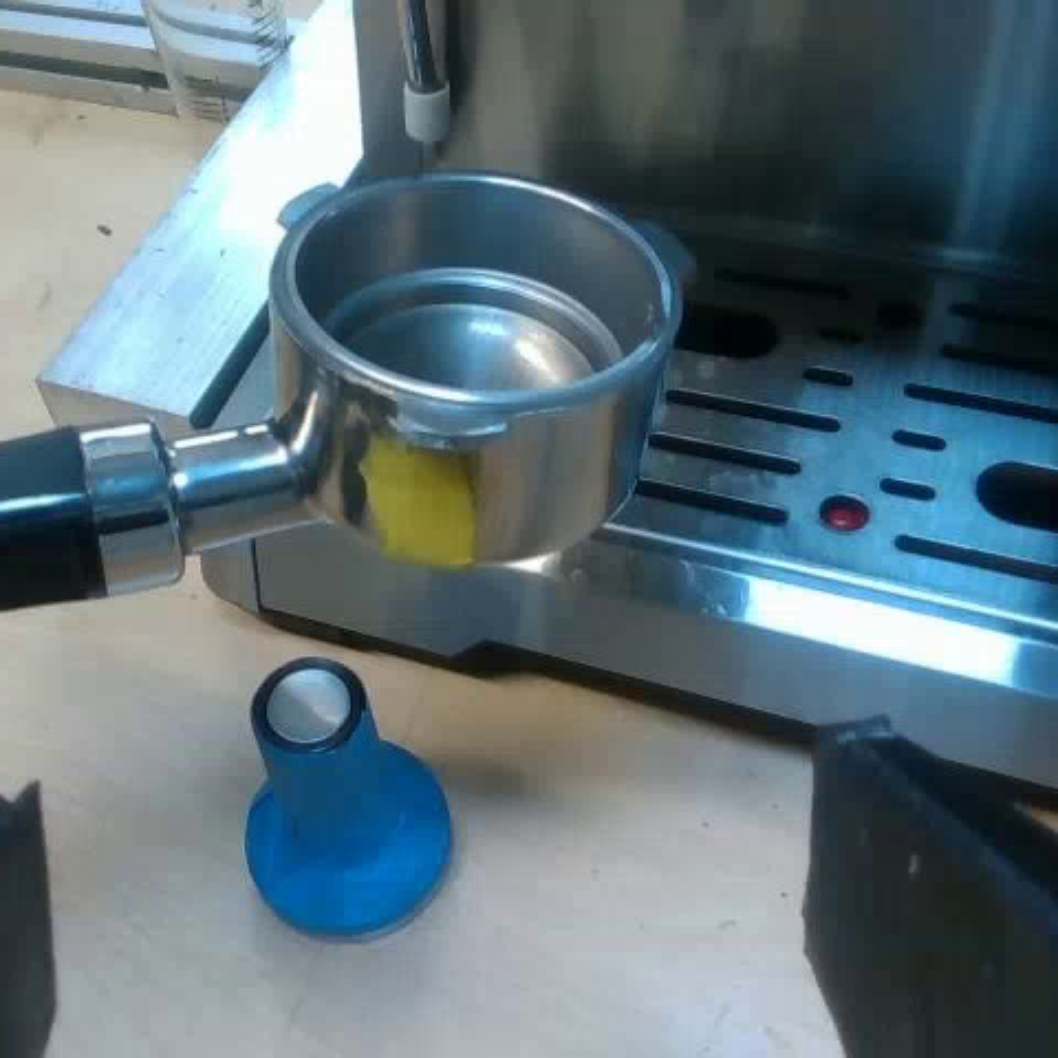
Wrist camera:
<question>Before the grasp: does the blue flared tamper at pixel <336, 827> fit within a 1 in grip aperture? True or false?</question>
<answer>false</answer>
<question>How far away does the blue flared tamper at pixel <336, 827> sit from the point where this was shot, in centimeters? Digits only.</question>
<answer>30.1</answer>
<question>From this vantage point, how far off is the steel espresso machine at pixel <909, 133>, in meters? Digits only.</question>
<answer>0.338</answer>
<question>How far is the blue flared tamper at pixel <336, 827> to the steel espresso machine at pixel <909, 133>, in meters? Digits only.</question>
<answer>0.221</answer>
